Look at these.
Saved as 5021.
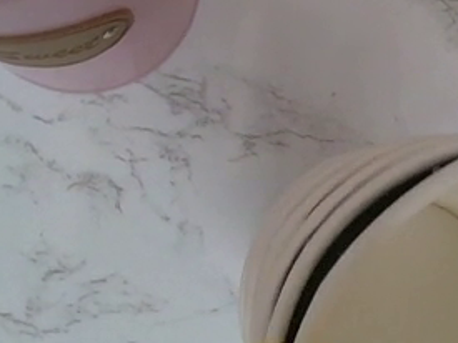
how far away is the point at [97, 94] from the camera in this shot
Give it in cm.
30.1
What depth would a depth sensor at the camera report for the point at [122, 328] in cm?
29.6
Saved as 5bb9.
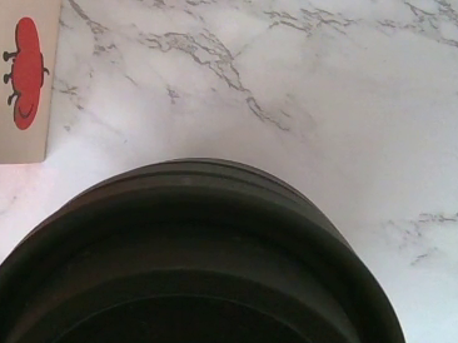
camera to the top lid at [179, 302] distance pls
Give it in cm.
7.7
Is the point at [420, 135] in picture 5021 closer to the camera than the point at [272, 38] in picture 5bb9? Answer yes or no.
no
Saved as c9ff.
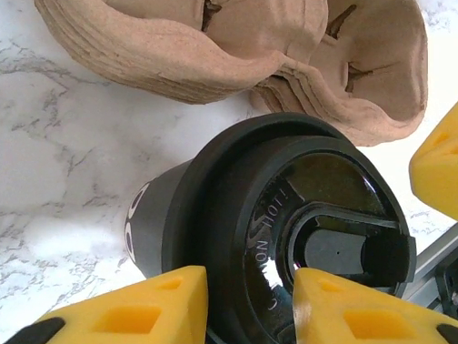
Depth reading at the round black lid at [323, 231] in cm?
10.2
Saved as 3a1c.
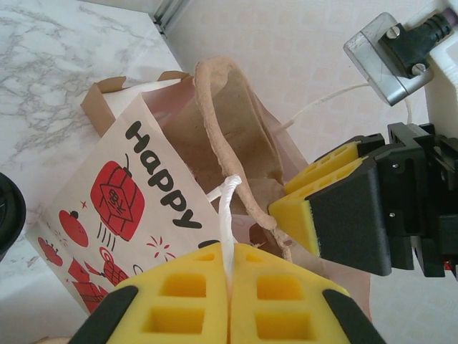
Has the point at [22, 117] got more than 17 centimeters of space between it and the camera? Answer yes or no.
yes
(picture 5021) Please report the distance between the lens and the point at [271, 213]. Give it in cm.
28.3
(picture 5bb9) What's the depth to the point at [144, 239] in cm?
8.1
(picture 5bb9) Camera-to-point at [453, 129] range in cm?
18.8
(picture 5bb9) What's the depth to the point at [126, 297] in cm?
7.3
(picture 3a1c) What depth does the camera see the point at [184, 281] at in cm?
7.1
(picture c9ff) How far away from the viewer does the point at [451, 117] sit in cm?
11.4
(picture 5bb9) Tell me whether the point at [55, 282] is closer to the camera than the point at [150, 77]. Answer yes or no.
yes
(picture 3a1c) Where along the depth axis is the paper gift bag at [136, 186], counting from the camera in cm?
16.9
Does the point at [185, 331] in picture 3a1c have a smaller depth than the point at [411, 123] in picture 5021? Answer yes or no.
yes
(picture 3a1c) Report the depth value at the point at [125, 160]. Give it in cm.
16.5
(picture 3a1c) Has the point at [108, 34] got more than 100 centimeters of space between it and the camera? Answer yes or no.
no
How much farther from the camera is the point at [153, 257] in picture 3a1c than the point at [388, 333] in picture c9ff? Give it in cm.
12.0
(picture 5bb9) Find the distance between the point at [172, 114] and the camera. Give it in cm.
19.2
